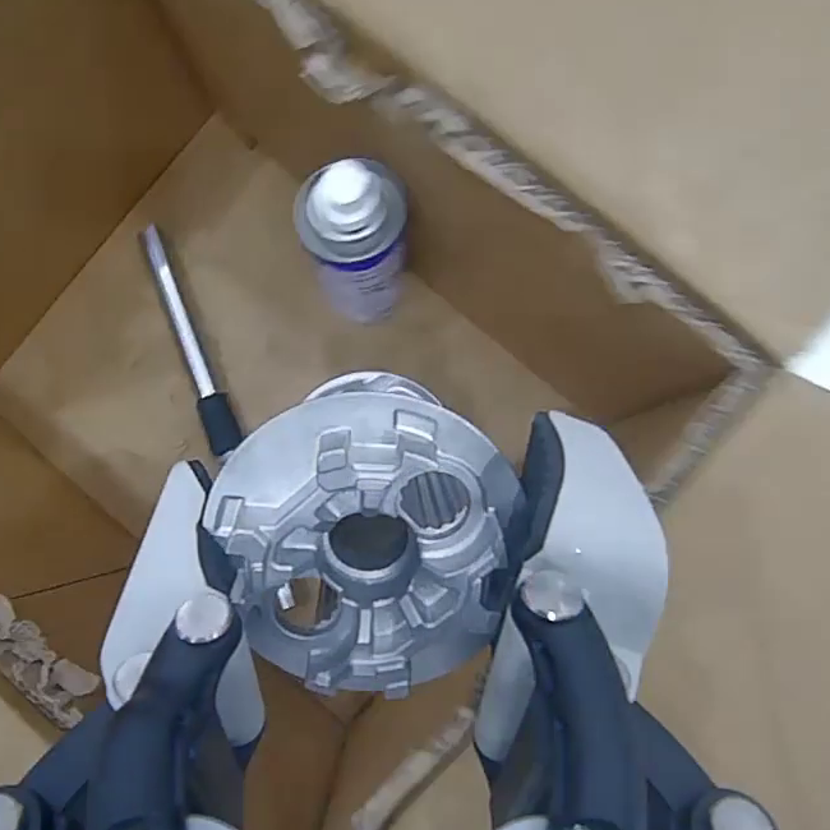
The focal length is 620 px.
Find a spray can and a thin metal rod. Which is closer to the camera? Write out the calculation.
Spray can: pixel (353, 203), depth: about 23.8 cm
Thin metal rod: pixel (171, 296), depth: about 33.4 cm
Compare the depths: 23.8 < 33.4
Closer: spray can
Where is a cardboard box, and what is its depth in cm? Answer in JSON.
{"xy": [664, 63], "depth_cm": 17.4}
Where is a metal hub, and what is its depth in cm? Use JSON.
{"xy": [364, 503], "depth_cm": 10.5}
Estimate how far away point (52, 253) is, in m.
0.334
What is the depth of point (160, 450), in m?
0.344
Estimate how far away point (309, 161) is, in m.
0.309
